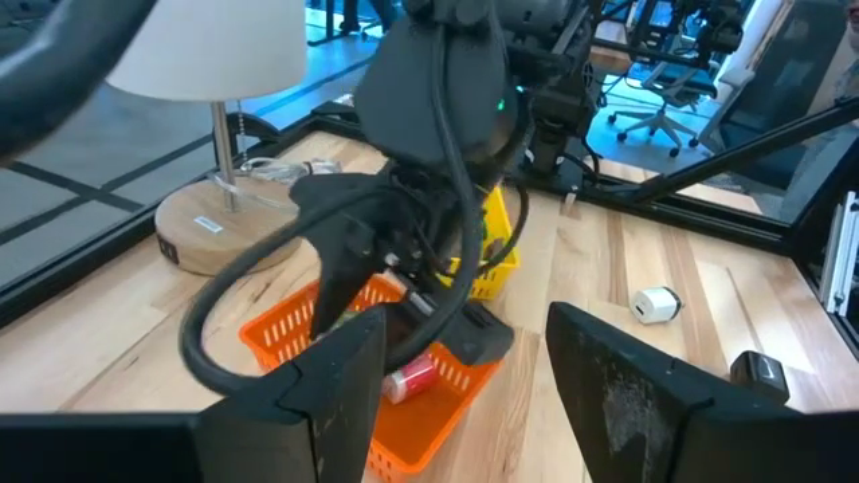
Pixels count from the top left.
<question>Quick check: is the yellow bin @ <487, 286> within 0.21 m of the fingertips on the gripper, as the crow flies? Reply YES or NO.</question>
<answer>NO</answer>
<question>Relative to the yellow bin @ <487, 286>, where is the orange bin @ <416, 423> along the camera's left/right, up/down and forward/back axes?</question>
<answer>left 0.065 m, then down 0.090 m, then back 0.104 m</answer>
